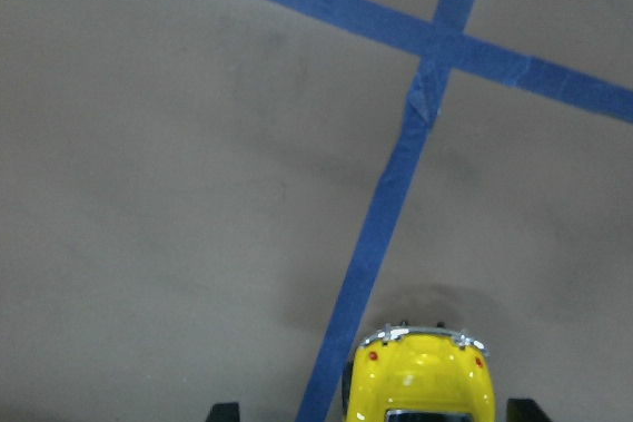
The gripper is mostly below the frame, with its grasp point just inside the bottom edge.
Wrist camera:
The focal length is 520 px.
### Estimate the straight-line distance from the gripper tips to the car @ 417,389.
1.9 cm

